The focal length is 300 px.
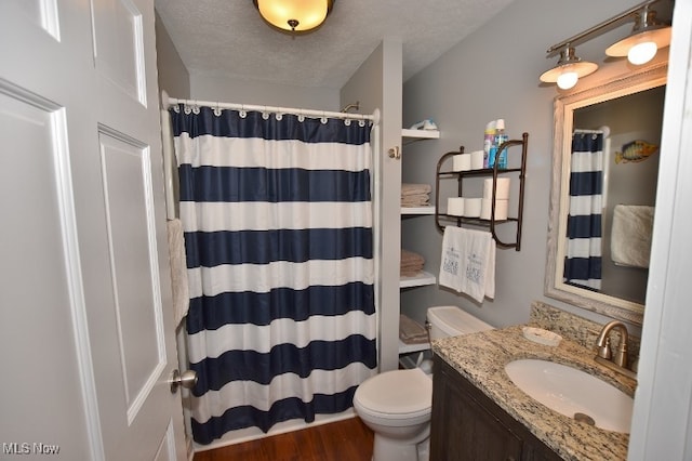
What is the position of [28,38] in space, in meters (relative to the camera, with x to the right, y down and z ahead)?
(-0.43, -0.26, 0.41)

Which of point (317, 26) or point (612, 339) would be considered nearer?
point (612, 339)

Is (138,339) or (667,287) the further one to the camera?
(138,339)

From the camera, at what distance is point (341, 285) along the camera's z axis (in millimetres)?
1933

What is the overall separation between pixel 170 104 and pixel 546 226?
194 cm

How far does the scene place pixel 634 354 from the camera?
3.39 ft

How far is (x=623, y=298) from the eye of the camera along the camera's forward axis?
1.07m

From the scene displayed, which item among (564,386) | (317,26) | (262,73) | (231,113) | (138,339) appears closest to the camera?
(138,339)

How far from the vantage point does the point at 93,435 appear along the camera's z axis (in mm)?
512

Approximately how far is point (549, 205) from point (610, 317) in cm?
49

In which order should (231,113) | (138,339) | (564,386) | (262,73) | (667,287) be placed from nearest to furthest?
(667,287), (138,339), (564,386), (231,113), (262,73)

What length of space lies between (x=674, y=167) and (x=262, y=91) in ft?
8.67

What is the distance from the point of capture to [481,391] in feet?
3.13

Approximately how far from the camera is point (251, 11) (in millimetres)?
1544

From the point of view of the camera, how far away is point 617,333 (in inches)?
42.7

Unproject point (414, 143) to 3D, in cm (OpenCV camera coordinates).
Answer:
(54, -69, 235)

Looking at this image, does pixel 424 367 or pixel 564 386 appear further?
pixel 424 367

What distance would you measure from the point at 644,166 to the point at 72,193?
1.54 meters

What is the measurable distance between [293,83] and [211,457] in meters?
2.72

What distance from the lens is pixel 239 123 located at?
168 centimetres

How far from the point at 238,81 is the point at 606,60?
2.34m

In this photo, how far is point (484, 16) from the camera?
1.57 m

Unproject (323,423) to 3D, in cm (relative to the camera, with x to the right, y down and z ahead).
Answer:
(-15, 129, 200)
